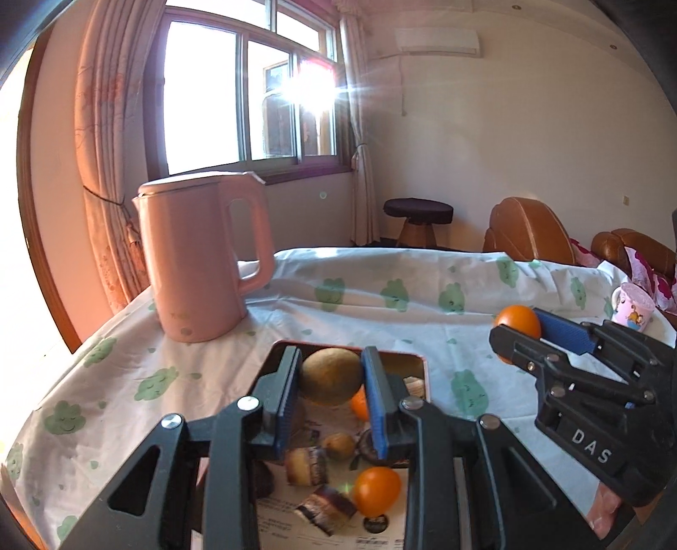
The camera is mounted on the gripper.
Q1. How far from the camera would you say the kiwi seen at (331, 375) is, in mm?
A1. ~101 millimetres

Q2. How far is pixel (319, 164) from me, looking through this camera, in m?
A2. ~1.836 metres

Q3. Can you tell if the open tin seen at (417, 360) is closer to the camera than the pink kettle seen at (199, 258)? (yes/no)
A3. yes

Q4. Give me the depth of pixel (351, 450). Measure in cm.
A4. ~17.4 centimetres

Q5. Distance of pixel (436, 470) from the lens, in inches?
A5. ~1.9 inches

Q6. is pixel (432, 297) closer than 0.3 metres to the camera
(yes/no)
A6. no

